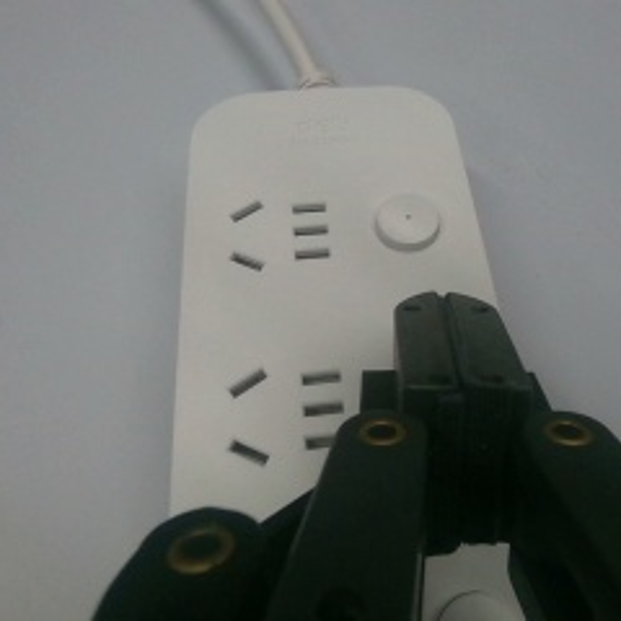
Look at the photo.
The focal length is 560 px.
[request] Find the true width of the round button at x=410, y=218.
[reply] 1.4 centimetres
